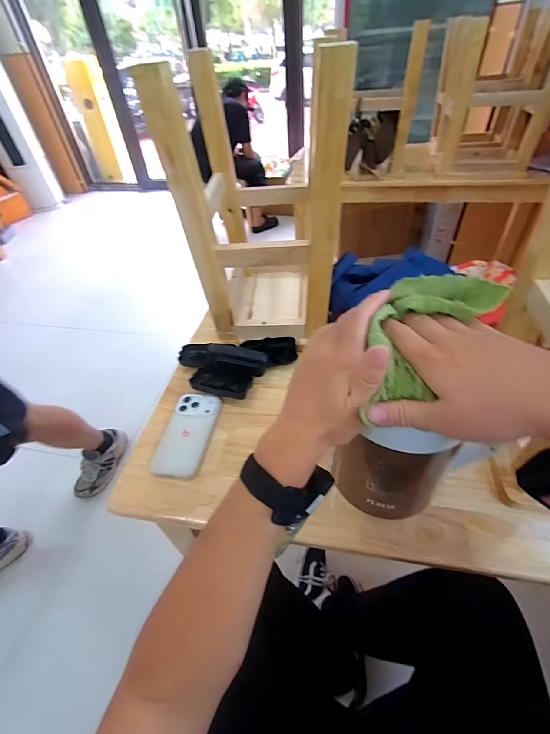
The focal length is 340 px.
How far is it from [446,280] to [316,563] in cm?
92.7

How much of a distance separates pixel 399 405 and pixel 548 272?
0.309 m

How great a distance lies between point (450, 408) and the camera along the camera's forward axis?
249mm

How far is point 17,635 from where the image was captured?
102.9 centimetres

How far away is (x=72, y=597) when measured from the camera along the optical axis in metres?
1.132

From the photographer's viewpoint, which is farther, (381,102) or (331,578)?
(381,102)

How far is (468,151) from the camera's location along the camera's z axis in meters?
1.380

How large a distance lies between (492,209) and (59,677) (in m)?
2.669

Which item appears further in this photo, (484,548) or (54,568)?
(54,568)

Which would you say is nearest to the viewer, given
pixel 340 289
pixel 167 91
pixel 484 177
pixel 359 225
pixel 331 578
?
pixel 167 91

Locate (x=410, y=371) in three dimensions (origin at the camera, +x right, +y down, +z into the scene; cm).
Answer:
(11.5, 0.4, 28.9)

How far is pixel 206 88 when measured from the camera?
61.6 cm

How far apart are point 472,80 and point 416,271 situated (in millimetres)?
850

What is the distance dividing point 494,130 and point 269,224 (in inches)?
63.10

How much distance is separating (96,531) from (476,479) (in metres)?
1.302

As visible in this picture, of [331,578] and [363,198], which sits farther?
[363,198]

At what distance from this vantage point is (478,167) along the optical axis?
1343 mm

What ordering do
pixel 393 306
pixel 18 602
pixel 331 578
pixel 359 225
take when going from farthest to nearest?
pixel 359 225 → pixel 18 602 → pixel 331 578 → pixel 393 306

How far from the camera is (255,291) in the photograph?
0.811m

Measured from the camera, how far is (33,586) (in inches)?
43.50

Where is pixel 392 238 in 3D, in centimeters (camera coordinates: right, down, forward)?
(79.7, -86.7, 231.2)

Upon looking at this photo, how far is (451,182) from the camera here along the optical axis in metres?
1.272

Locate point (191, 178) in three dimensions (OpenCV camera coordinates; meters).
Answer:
(-0.117, -0.264, 0.479)
